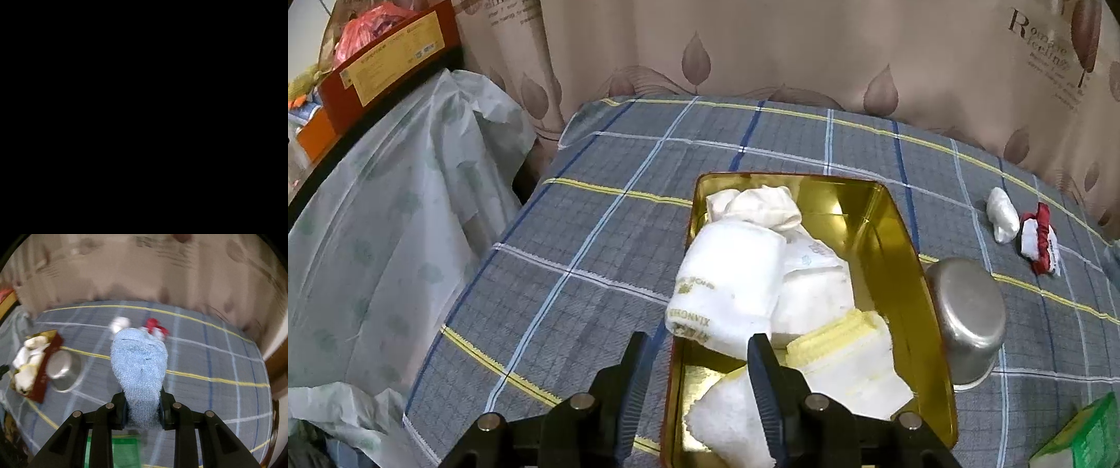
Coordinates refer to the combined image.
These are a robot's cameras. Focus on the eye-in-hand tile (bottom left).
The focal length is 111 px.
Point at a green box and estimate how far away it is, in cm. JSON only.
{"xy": [124, 450], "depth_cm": 11.4}
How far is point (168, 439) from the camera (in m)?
0.167
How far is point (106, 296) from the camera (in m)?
0.394
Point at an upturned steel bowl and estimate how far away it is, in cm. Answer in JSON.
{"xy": [61, 367], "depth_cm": 20.7}
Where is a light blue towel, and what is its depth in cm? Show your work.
Location: (139, 363)
Edge pixels: (116, 378), (164, 378)
Size in pixels = 164 − 116 = 48 px
Actual size ≈ 4.5 cm
Depth = focal length × actual size ÷ size in pixels = 111 × 4.5 ÷ 48 = 10.4 cm
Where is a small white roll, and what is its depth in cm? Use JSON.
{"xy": [120, 324], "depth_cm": 29.3}
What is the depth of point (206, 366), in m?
0.260
